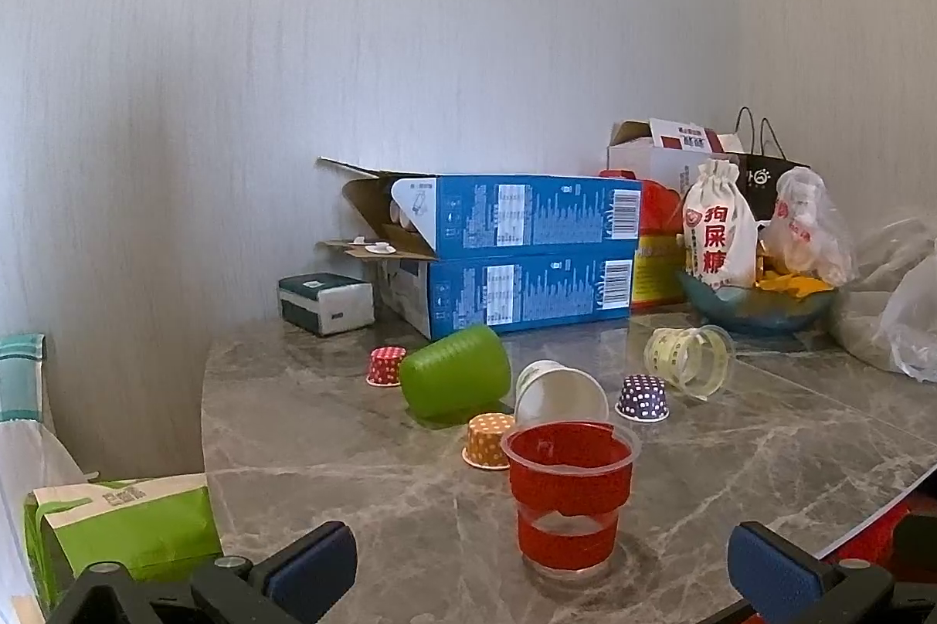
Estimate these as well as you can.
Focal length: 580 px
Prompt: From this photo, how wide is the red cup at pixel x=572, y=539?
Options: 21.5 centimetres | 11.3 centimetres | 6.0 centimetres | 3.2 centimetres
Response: 6.0 centimetres

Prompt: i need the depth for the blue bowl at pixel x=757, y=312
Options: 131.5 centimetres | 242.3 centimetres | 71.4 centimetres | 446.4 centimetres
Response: 71.4 centimetres

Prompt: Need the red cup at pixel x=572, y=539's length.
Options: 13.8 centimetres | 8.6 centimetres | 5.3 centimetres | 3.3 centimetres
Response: 8.6 centimetres

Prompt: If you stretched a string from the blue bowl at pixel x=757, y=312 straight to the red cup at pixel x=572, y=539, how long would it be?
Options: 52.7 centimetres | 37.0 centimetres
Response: 52.7 centimetres

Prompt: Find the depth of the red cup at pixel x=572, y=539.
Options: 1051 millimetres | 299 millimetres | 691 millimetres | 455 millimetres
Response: 299 millimetres

